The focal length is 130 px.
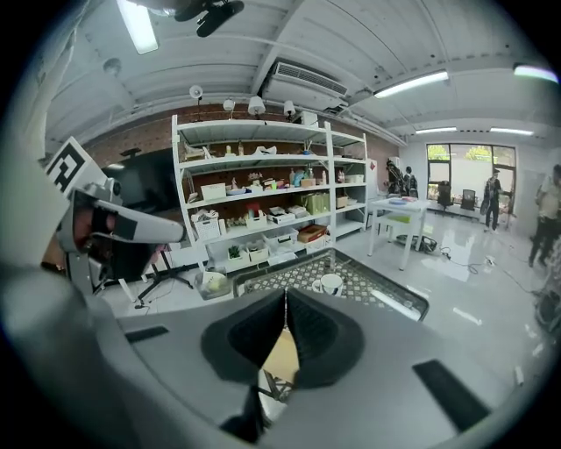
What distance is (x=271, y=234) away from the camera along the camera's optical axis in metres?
1.996

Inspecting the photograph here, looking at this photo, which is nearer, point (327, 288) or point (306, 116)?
point (327, 288)

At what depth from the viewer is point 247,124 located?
127.9cm

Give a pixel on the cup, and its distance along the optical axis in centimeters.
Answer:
(330, 283), 40.5 centimeters

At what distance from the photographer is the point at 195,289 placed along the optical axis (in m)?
1.394

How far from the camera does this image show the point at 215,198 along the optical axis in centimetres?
127.3

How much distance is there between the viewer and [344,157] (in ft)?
6.665

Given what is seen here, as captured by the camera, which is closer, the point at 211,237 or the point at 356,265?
the point at 356,265

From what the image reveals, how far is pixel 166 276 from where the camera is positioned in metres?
1.560

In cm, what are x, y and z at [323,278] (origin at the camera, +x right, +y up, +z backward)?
(13.7, -19.1, -43.5)

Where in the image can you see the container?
(282,355)

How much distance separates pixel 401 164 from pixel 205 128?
633.9 centimetres

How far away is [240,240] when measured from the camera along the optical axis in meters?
2.116

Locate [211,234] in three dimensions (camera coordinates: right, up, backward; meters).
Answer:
(-0.794, -0.115, -1.331)

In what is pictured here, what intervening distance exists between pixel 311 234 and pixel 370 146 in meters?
3.445

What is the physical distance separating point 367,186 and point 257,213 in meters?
2.278

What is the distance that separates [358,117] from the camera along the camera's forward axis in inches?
90.05

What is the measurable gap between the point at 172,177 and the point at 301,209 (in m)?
1.721

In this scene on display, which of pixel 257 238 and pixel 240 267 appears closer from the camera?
pixel 240 267
